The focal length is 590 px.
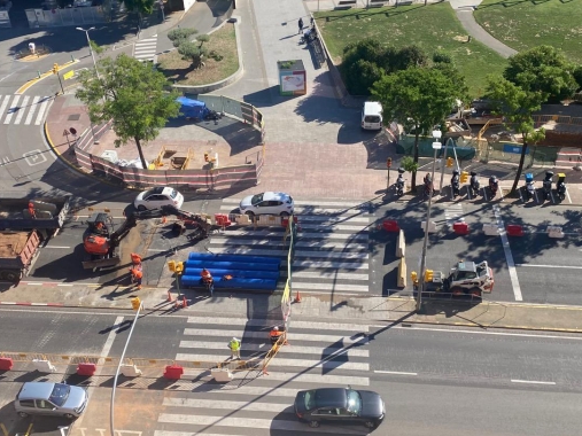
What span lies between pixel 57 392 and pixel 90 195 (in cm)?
2077

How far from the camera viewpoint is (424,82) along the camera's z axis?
42375 mm

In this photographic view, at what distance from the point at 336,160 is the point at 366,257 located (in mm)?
13075

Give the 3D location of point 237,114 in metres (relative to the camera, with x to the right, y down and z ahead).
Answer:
(-5.30, -10.24, 58.56)

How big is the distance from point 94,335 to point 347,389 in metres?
15.9

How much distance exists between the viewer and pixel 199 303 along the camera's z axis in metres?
38.1

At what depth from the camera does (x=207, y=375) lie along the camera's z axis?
3360 centimetres

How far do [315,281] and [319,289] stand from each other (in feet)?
2.64

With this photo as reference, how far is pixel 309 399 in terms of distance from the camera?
3042cm

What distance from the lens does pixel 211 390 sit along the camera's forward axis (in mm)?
32878

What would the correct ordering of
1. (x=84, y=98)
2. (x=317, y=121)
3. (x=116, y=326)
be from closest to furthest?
(x=116, y=326) → (x=84, y=98) → (x=317, y=121)

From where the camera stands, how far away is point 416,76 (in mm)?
42822

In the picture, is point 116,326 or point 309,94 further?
point 309,94

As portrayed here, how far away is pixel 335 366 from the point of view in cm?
3361

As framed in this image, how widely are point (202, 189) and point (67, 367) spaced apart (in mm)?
18645

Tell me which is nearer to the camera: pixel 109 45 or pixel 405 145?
pixel 405 145

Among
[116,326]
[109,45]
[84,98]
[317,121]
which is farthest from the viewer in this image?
[109,45]

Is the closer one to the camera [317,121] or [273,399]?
[273,399]

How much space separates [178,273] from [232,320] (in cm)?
578

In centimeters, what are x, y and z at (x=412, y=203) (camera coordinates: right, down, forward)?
(946, -112, 4588)

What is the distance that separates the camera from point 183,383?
33319 mm

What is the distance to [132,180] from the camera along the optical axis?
49.2 meters

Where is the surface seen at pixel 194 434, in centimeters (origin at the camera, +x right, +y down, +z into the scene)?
(-497, 1117, 3073)
